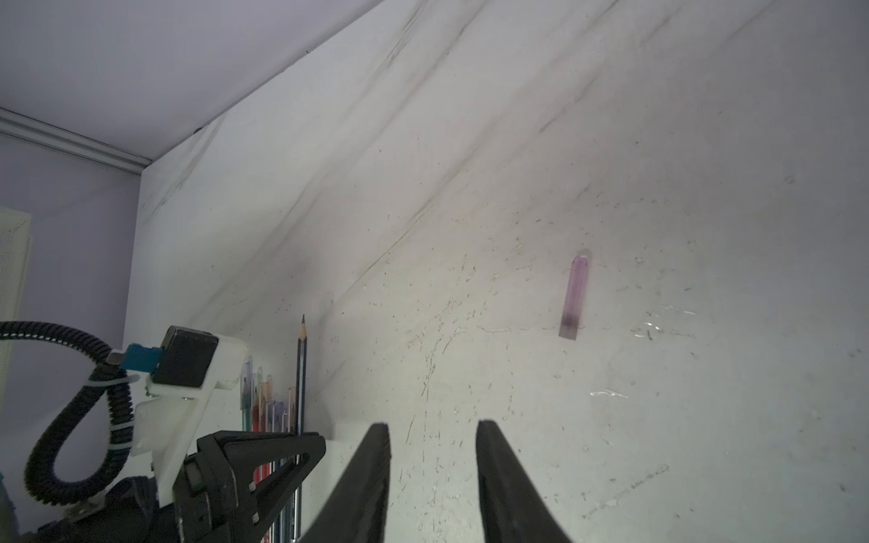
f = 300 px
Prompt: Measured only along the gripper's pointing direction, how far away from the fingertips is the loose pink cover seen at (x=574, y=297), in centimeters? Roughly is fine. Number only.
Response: 10

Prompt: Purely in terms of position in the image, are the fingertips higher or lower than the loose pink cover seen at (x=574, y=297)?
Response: lower

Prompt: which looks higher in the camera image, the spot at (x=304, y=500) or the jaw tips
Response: the jaw tips

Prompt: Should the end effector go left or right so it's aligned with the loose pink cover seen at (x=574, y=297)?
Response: right

